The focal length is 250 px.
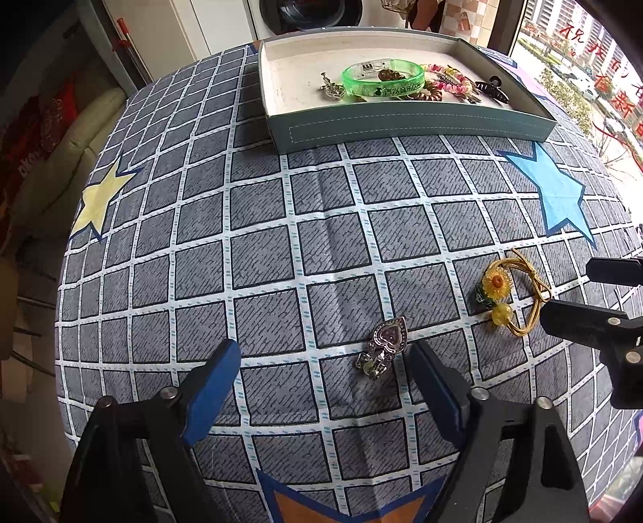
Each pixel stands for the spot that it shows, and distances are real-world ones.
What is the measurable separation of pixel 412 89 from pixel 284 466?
0.278 metres

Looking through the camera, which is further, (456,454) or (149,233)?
(149,233)

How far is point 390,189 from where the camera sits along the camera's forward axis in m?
0.150

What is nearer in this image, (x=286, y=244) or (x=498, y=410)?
(x=498, y=410)

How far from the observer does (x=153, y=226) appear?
0.158 meters

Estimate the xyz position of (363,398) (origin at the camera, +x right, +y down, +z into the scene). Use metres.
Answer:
(0.020, 0.062, 0.114)

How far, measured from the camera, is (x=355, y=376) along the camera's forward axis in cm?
11.8

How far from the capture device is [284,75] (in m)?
0.207

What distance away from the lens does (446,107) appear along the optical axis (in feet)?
0.444

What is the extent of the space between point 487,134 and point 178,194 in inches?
10.71

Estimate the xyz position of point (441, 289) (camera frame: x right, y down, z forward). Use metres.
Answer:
(0.066, 0.008, 0.128)

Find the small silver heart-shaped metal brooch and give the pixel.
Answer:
[384,347]

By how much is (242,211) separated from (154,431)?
0.135 m

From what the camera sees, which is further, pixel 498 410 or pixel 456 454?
pixel 456 454

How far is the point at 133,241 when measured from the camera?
156 millimetres

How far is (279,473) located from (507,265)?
0.184m

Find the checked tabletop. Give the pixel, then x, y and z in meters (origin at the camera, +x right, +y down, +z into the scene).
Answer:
(257, 258), at (-0.039, -0.010, 0.142)

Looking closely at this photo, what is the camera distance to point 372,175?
0.154 m

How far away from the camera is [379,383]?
11.6cm
